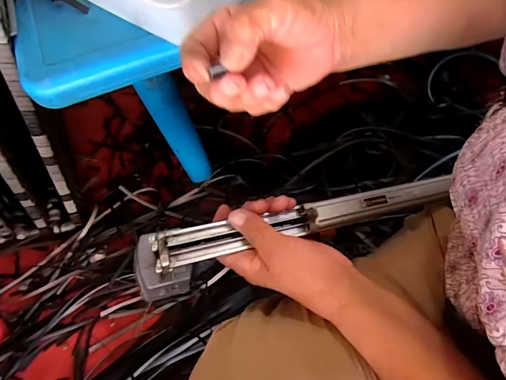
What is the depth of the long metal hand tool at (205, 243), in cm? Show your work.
Edge pixels: (134, 261), (444, 199)
Physical size across the line of sight ~ 30.7 cm
Size in pixels = sqrt((444 - 134)**2 + (261 - 199)**2) = 316 px
Focal length ~ 360 px
Distance = focal length * physical size / size in pixels = 360 * 30.7 / 316 = 35.0 cm
